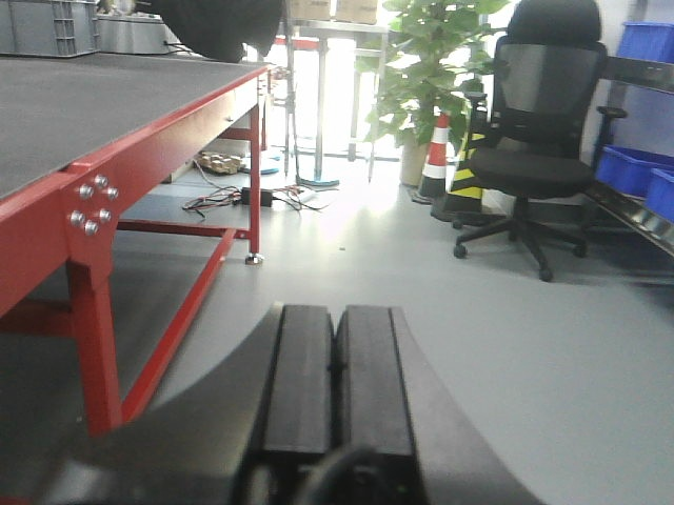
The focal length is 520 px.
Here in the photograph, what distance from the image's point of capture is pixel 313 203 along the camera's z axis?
2.978 metres

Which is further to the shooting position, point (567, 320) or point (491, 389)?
point (567, 320)

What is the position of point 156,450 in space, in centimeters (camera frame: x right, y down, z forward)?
(-2.1, 2.7, 6.6)

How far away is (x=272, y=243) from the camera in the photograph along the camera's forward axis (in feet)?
7.973

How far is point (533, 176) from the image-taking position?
2088 mm

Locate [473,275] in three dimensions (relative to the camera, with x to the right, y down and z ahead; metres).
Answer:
(0.609, 0.193, 2.232)

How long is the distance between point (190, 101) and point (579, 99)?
1.878 meters

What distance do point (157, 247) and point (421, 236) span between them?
123.5cm

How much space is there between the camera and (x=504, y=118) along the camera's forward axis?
2.547 m

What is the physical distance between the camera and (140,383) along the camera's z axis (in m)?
1.240

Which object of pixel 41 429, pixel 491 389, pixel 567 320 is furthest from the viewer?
pixel 567 320

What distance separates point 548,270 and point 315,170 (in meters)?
1.616

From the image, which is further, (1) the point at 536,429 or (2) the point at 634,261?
(2) the point at 634,261

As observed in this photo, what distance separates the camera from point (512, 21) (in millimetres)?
2433

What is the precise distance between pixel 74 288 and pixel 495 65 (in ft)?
7.604

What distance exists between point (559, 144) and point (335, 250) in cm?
114.3

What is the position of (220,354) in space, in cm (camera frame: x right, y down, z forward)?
(-31.9, 37.7, 160.8)

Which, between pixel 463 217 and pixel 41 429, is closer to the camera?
pixel 41 429

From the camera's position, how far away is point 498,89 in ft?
8.382

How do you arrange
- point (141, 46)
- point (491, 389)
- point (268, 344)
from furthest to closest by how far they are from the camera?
1. point (141, 46)
2. point (491, 389)
3. point (268, 344)

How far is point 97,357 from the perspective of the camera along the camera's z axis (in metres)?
0.788

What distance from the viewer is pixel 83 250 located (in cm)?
67.5

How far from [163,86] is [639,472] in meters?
1.513
